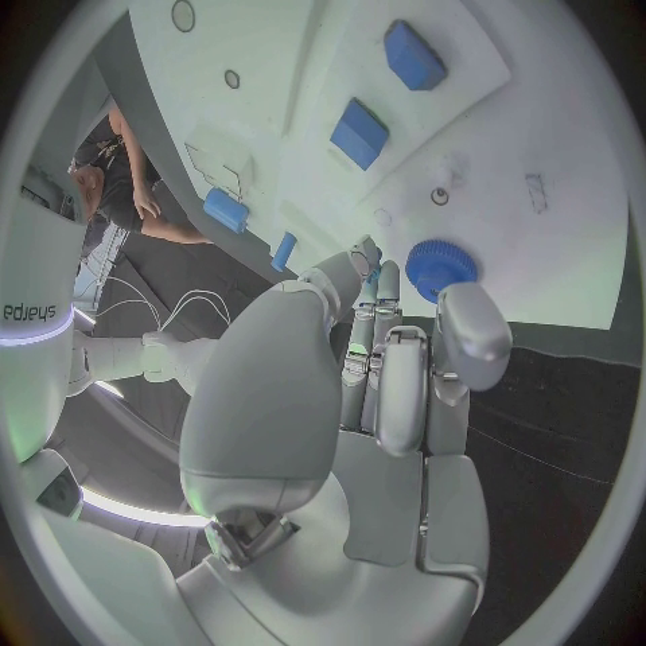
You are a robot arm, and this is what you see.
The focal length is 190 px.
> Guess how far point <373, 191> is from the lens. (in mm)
About 108 mm.
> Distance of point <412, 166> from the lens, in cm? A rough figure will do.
About 8 cm.
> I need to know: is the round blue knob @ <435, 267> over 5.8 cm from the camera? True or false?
true
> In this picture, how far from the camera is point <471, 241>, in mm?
Roughly 94 mm from the viewpoint.
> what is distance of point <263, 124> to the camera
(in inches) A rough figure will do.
The camera is 4 in from point <263, 124>.
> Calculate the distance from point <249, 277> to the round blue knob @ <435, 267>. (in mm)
Roughly 1292 mm in a straight line.
